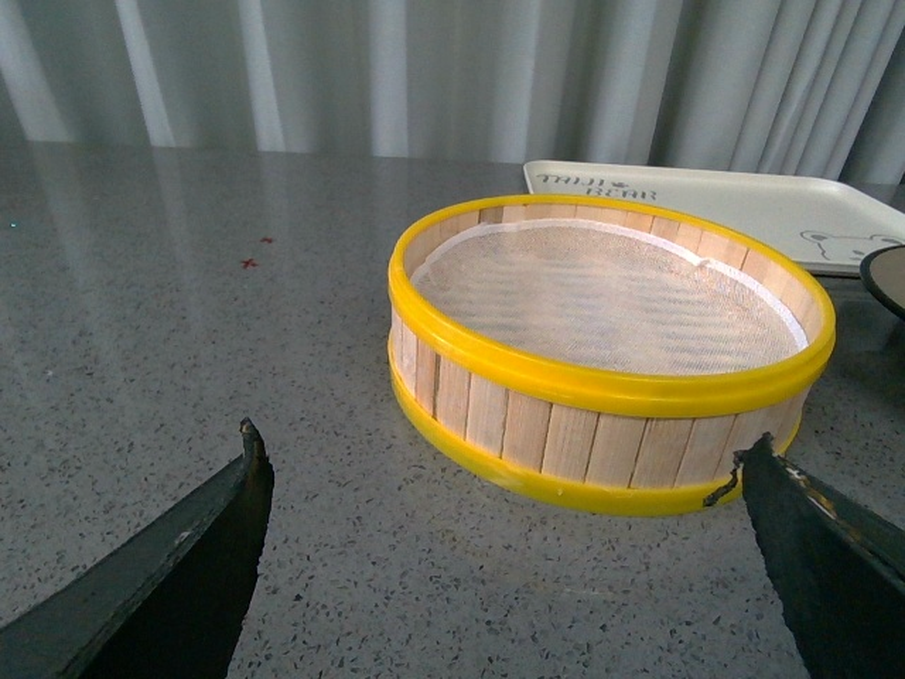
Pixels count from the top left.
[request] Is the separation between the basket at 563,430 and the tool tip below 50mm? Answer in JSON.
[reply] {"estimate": false}
